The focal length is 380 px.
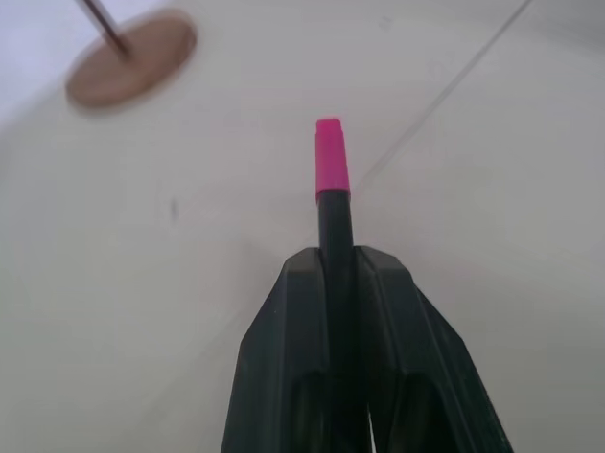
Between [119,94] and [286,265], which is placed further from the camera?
[119,94]

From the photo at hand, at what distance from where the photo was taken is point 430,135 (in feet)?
0.69

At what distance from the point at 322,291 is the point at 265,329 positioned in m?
0.01

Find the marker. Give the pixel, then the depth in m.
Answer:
[336, 237], 0.090 m

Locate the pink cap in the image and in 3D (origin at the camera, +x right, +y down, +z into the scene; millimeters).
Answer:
[331,155], at (8, -20, 106)

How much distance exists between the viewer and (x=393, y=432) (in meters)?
0.06

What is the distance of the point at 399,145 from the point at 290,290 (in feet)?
0.53

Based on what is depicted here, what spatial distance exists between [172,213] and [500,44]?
233 millimetres

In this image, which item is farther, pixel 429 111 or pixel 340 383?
pixel 429 111

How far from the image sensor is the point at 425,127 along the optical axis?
0.21 meters

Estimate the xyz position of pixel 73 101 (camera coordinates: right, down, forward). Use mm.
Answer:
(-226, -124, 369)

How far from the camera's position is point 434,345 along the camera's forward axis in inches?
2.39

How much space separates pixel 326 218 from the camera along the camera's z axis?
9.3cm

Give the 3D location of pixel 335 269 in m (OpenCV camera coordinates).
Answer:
(0.007, 0.010, 0.084)

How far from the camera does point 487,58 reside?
0.23 meters

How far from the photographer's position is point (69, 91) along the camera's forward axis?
1.204ft

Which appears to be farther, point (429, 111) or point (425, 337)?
point (429, 111)

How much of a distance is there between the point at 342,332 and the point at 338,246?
0.02m

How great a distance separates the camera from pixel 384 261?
3.05 inches
